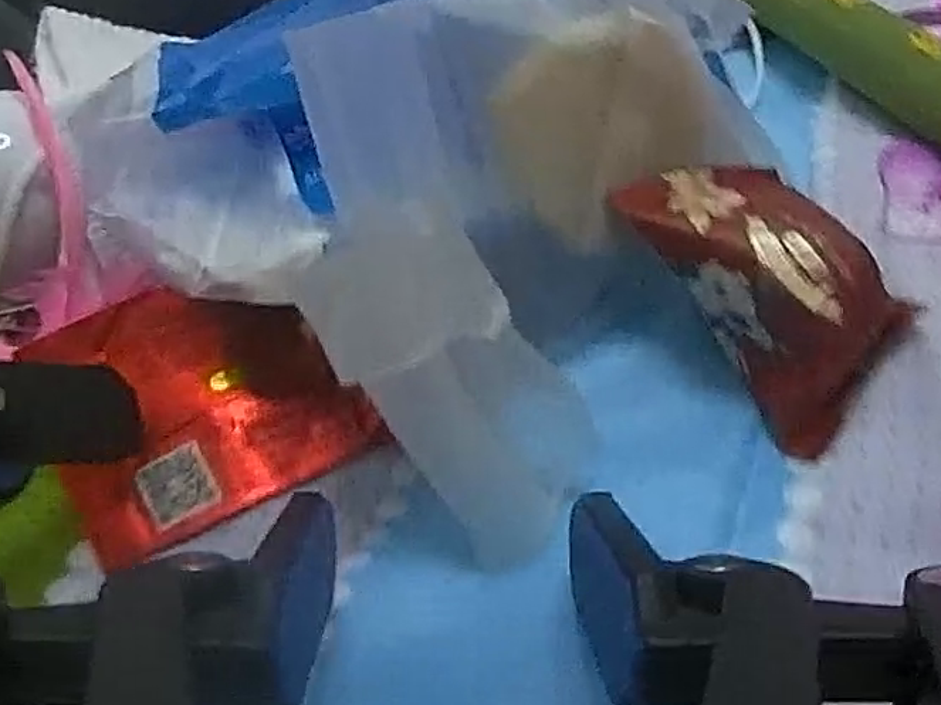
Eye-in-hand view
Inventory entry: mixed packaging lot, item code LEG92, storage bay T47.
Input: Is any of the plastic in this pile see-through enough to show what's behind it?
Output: Yes, some of the plastic is translucent.
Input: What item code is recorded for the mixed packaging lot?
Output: The item code recorded is LEG92.
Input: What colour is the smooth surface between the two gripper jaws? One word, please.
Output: Blue
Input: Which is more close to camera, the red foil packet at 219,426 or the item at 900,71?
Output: The red foil packet
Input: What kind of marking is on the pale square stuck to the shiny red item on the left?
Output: A QR-style code
